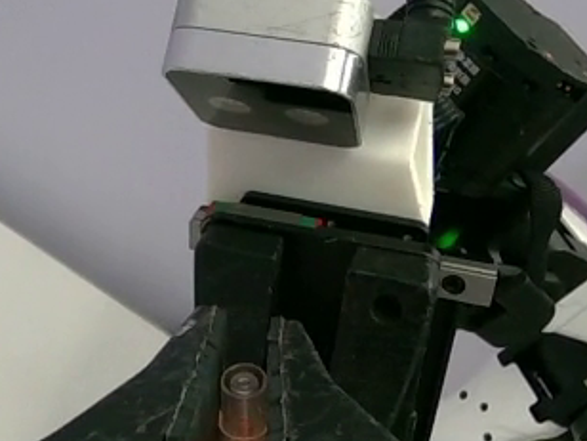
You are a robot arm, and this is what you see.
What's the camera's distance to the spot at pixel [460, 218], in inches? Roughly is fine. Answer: 12 in
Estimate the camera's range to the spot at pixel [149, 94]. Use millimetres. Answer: 756 mm
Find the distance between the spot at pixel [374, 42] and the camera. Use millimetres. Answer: 160 mm
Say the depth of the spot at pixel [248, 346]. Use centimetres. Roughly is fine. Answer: 19 cm
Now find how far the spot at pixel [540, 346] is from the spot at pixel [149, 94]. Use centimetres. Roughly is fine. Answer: 45 cm
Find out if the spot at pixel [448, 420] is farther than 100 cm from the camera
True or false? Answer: false
